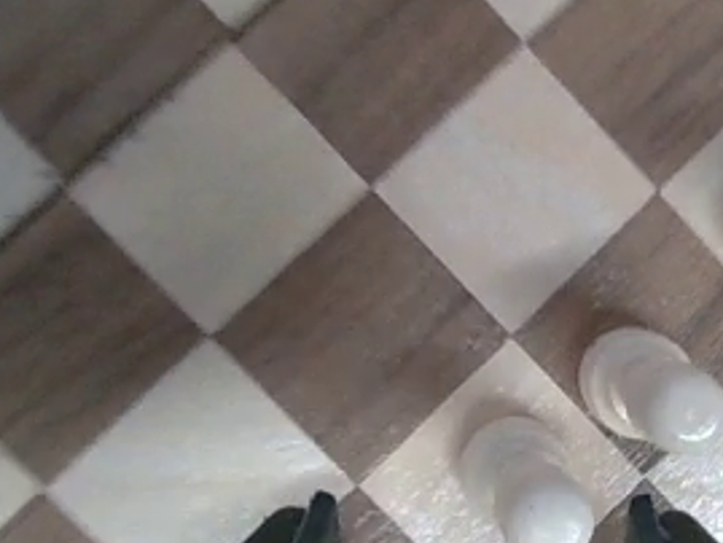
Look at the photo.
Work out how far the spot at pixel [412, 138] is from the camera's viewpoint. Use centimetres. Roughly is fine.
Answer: Around 15cm
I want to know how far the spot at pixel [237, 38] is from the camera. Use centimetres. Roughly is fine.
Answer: Around 15cm
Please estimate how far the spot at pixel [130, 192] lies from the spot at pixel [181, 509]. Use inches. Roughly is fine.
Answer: Around 2in
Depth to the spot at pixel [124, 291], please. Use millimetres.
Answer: Around 150mm
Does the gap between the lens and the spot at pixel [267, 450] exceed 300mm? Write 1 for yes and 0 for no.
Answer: 0
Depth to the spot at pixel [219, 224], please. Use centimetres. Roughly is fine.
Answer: Around 15cm
